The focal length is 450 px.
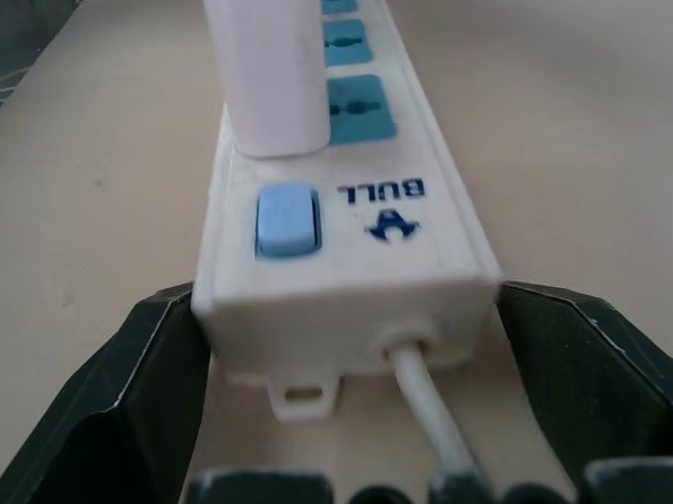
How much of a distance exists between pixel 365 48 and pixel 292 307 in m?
0.093

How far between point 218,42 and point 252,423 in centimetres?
8.2

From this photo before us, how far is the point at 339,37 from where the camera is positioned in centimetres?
14.0

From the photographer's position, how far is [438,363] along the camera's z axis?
9.5 centimetres

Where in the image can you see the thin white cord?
(437, 413)

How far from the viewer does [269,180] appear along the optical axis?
98 millimetres

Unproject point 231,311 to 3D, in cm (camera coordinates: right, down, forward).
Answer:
(-1.9, 1.1, 7.9)

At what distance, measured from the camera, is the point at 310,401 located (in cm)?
9.8

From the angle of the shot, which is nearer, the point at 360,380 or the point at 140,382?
the point at 140,382

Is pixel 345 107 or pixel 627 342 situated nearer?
pixel 627 342

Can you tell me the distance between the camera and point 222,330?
0.271ft

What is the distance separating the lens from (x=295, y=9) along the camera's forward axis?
0.274ft

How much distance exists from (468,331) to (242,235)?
1.95 inches

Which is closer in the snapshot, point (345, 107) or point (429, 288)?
point (429, 288)

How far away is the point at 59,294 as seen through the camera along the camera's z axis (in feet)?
0.402

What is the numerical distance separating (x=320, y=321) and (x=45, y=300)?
85mm

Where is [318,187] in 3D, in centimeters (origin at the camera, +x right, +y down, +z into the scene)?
(-0.4, -1.4, 9.5)

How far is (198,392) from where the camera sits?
83mm
